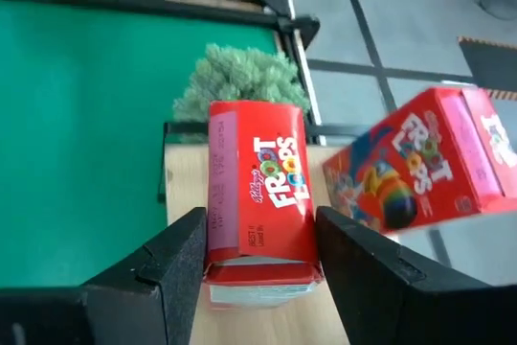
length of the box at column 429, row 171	12.5 centimetres
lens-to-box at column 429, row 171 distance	17.4 centimetres
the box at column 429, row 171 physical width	7.1 centimetres
